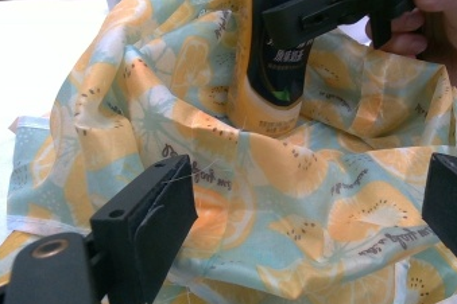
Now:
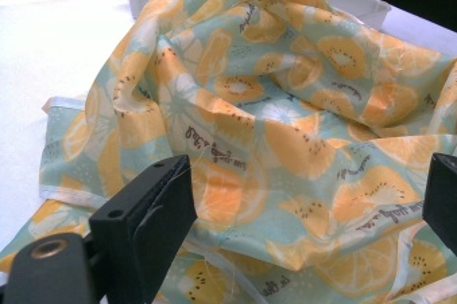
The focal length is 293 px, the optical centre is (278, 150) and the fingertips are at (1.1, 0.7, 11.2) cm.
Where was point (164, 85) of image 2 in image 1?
[135, 99]
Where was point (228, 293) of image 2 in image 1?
out of view
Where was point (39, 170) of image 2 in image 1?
[7, 197]
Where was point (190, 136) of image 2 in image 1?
[167, 155]
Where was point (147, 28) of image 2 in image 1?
[113, 37]
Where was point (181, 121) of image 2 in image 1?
[156, 139]
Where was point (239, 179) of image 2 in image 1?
[223, 200]
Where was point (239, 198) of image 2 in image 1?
[224, 220]
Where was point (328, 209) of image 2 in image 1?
[322, 227]
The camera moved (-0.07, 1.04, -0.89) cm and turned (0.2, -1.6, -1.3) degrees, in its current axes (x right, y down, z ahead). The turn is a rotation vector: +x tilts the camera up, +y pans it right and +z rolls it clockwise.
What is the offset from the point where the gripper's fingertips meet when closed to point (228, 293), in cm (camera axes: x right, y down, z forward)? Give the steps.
In image 1: out of view, so can't triangulate
Depth by eye ≈ 13.2 cm
Right of the camera = (x - centre x) * depth / focal length = (228 - 278) * 13.2 / 293 = -2.3 cm
Down from the camera = (y - centre y) * depth / focal length = (293 - 150) * 13.2 / 293 = 6.4 cm
Offset = (right, down, depth) - fingertips = (-2.3, 6.4, 13.2) - (1.1, 0.7, 11.2) = (-3.4, 5.7, 2.0) cm
Between the fingers? no
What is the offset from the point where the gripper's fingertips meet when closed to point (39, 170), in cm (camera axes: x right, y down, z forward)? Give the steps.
In image 1: (7, 197)
Lens distortion: small
Without the rotation = (7, 197) rotated by (-0.2, 1.6, 1.3) degrees = (21, 191)
Shift in y = 191 - 170 = 21 px
Pixels from centre = 191 - 150 = 41 px
Depth = (focal length * move down - pixels from centre * move ahead) / shift = (293 * 1.04 - 41 * (-0.89)) / 21 = (304.72 - (-36.49)) / 21 = 341.21 / 21 = 16.2 cm
Right of the camera ≈ -13.4 cm
Down from the camera ≈ 1.1 cm
Offset = (right, down, depth) - fingertips = (-13.4, 1.1, 16.2) - (1.1, 0.7, 11.2) = (-14.5, 0.4, 5.0) cm
Between the fingers? no
